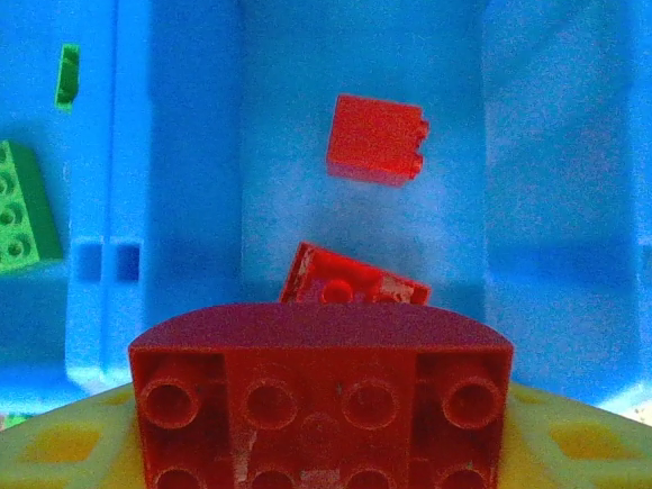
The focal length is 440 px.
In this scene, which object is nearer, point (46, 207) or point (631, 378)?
point (631, 378)

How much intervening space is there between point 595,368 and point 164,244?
0.132 meters

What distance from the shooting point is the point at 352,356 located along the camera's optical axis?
68 millimetres

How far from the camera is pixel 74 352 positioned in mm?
118

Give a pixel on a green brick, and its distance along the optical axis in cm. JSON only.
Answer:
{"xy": [6, 207], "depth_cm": 20.9}

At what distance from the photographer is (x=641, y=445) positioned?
67 millimetres

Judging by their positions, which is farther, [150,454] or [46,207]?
[46,207]

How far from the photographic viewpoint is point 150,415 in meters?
0.068

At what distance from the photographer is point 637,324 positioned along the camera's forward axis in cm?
11.3

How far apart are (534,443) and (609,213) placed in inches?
3.25

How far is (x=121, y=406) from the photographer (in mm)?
76

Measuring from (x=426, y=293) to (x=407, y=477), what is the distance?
13.6cm

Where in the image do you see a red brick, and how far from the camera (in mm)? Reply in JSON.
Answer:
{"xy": [320, 409], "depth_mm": 70}

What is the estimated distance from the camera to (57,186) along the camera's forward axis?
0.757 feet

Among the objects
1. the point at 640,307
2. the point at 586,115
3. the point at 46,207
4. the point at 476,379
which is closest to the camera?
the point at 476,379

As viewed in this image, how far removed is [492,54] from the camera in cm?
20.8

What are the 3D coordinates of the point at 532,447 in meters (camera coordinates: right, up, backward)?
(0.032, -0.031, -0.068)

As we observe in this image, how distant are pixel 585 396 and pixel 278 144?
0.170 metres

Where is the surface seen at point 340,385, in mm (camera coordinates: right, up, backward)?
(2, -22, -69)
